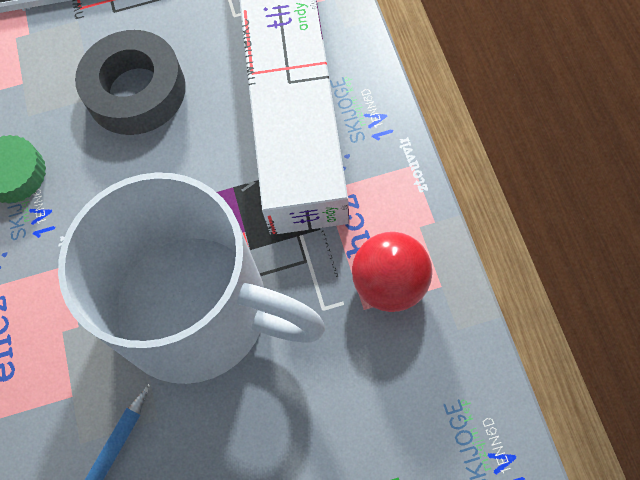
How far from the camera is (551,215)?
1173mm

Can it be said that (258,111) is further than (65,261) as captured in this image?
Yes

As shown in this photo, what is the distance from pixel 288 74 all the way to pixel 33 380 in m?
0.21

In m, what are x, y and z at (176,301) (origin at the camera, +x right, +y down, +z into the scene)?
(-0.075, 0.032, 0.387)

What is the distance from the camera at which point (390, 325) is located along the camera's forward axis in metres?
0.38

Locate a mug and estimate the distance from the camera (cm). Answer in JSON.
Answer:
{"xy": [171, 279], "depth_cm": 39.2}

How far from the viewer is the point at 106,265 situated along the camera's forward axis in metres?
0.37

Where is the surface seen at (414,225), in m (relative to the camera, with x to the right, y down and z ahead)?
(0.051, -0.008, 0.399)

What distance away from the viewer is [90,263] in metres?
0.35

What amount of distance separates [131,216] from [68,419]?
108mm

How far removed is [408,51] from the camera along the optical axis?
1.51m

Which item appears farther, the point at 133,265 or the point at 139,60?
the point at 139,60

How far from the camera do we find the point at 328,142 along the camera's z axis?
1.257 ft

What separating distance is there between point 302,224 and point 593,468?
39.00 inches

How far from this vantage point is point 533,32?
103.9 centimetres

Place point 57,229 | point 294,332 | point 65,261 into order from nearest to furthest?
point 65,261, point 294,332, point 57,229

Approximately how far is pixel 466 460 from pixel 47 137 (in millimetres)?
293

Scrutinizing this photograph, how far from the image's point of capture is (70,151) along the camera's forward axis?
16.91 inches
